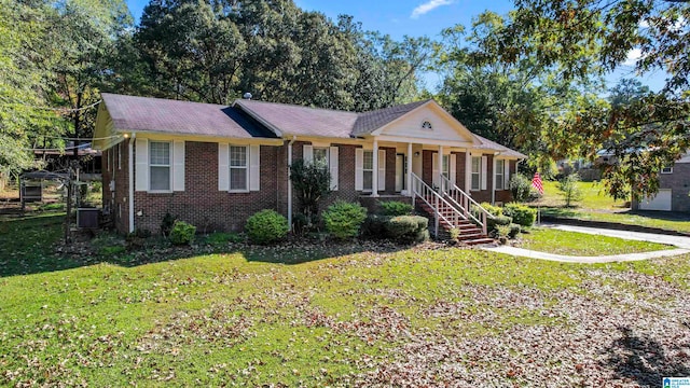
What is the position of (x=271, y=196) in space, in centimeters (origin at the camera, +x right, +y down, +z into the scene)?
(-269, 10, 1473)

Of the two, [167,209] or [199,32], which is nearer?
[167,209]

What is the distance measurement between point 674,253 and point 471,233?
6.34m

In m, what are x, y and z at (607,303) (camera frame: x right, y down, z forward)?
(5.44, 2.27, 8.40)

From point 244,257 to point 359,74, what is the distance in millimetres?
24726

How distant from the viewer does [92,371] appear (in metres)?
5.05

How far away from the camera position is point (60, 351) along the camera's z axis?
5.49m

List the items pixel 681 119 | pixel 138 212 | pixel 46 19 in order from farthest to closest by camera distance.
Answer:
1. pixel 46 19
2. pixel 138 212
3. pixel 681 119

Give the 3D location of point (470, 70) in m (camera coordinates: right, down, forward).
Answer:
(9.61, -9.45, 30.98)

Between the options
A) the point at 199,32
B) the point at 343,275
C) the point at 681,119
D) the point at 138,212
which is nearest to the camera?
the point at 681,119

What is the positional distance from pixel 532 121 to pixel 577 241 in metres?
11.3

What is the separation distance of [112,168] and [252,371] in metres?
13.5

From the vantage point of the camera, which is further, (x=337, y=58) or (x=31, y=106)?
(x=337, y=58)

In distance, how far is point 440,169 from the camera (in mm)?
17922

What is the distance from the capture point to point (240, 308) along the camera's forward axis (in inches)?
288

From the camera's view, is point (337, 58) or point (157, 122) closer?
point (157, 122)

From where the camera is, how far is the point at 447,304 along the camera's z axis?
26.3 ft

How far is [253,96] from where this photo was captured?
1141 inches

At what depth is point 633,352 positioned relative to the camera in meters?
6.11

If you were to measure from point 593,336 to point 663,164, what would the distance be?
2.97 m

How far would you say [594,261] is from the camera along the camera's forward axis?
1205 cm

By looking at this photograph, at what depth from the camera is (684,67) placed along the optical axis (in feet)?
18.7

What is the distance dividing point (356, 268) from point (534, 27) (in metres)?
6.62
